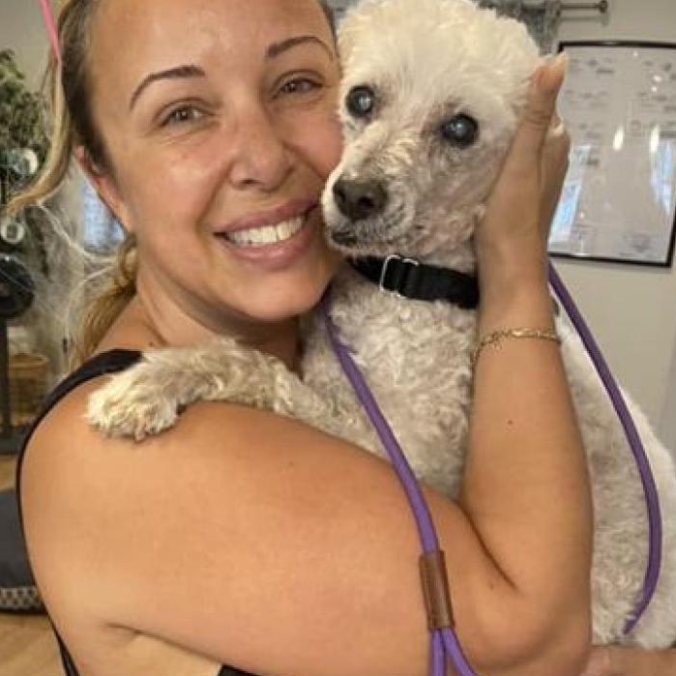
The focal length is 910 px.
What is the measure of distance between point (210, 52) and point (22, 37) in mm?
5495

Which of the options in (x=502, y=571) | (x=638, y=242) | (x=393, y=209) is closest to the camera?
(x=502, y=571)

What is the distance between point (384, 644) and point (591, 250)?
442cm

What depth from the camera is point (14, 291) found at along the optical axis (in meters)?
4.78

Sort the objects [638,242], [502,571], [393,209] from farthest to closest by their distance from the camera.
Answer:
[638,242] > [393,209] > [502,571]

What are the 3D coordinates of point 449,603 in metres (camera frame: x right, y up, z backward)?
(0.08, -0.20, -0.69)

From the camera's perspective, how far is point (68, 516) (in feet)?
2.39

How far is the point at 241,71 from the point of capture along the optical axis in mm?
833

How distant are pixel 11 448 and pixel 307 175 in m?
4.27

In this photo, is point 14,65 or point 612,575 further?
point 14,65

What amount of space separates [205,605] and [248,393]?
0.28 metres

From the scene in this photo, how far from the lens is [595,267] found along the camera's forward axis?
16.1 ft

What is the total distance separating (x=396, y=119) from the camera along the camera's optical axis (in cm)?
105

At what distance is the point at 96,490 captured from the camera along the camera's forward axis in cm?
72

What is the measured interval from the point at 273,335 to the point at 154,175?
293 mm

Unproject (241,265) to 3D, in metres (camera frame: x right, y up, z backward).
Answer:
(-0.09, 0.07, -0.87)

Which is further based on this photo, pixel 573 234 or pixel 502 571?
pixel 573 234

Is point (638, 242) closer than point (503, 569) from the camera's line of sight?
No

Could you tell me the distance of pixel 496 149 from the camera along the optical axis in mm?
1010

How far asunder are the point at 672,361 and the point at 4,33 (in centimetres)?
442

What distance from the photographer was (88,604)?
74 centimetres

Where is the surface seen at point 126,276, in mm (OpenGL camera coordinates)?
(-266, 78, -1141)

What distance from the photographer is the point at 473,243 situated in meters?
1.01
